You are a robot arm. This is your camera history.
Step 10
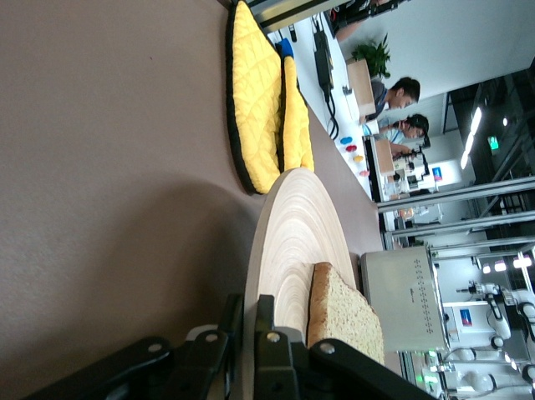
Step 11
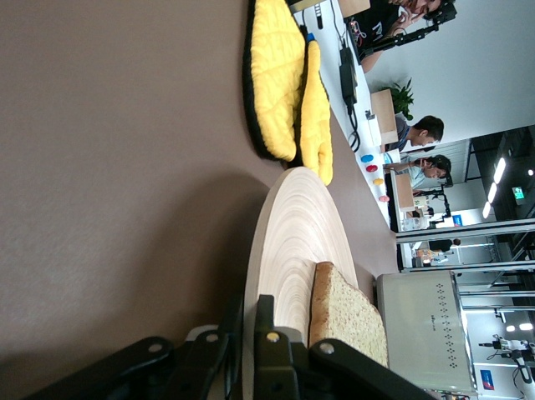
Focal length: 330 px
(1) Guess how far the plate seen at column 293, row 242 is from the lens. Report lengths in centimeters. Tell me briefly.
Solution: The depth is 24.8 cm.
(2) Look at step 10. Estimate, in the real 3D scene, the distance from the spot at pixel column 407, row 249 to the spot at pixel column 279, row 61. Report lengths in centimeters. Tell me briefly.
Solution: roughly 58.4 cm
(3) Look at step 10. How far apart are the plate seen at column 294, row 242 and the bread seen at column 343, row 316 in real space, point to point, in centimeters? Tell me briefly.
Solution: I'd say 7.1 cm.
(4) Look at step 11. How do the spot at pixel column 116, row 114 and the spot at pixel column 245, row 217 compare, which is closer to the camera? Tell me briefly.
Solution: Looks like the spot at pixel column 116, row 114.
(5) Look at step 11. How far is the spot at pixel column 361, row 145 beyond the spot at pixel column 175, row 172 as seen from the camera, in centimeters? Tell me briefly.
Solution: About 85.2 cm further away.
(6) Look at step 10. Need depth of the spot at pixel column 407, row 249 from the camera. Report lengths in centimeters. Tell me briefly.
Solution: Maybe 82.1 cm.
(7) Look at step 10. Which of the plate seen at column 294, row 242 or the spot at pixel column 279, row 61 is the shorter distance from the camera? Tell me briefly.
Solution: The plate seen at column 294, row 242 is closest.
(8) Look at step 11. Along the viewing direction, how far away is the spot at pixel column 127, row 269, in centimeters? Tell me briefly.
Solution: Its depth is about 15.7 cm.
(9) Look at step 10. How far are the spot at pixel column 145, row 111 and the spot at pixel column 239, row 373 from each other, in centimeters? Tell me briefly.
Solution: roughly 18.0 cm
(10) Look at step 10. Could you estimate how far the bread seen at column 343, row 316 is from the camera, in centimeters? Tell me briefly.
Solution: It's 25.3 cm away.
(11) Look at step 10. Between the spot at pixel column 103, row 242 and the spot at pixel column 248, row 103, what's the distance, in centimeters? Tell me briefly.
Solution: It's about 22.4 cm.
